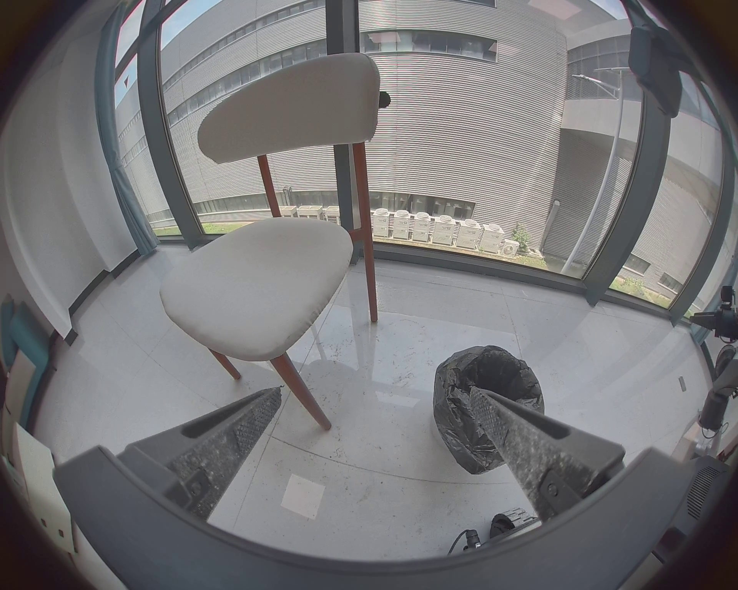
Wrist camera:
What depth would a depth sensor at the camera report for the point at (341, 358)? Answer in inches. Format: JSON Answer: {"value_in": 26.7}
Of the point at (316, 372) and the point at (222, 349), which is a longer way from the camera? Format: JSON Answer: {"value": "point at (316, 372)"}
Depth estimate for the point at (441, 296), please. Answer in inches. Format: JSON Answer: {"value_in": 34.2}
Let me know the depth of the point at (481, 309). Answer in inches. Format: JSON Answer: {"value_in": 31.9}
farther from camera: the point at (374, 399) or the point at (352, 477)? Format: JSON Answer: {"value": "point at (374, 399)"}
